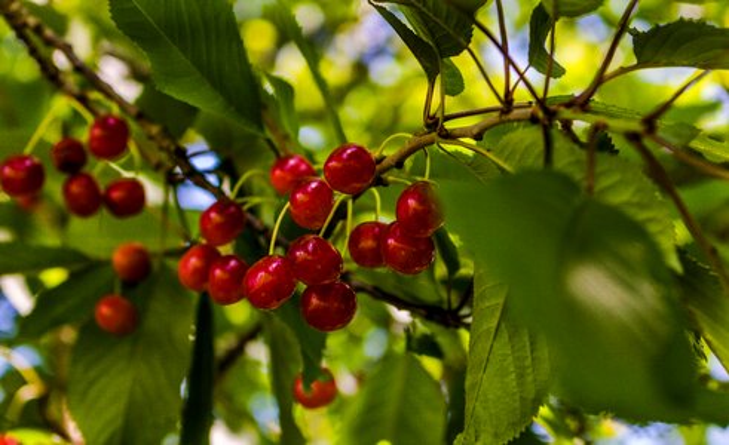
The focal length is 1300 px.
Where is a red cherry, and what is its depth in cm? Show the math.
Pixel: (314, 260)
Edge pixels: (291, 244), (337, 276)
Size in the image = √((337 − 291)² + (276 − 244)²) = 56 px
True size ≈ 1.8 cm
Depth = focal length × true size ÷ size in the image = 1300 × 1.8 ÷ 56 = 41.8 cm
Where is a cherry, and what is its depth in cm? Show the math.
Pixel: (419, 209)
Edge pixels: (416, 183), (422, 236)
Size in the image = √((422 − 416)² + (236 − 183)²) = 53 px
True size ≈ 1.6 cm
Depth = focal length × true size ÷ size in the image = 1300 × 1.6 ÷ 53 = 39.2 cm
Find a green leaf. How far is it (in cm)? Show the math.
Pixel: (584, 291)
Edge pixels: (492, 181), (688, 416)
Size in the image = √((688 − 492)² + (416 − 181)²) = 306 px
True size ≈ 6.7 cm
Depth = focal length × true size ÷ size in the image = 1300 × 6.7 ÷ 306 = 28.5 cm
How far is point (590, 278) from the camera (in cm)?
28.2
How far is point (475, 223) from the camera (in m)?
0.30
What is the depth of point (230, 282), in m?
0.46
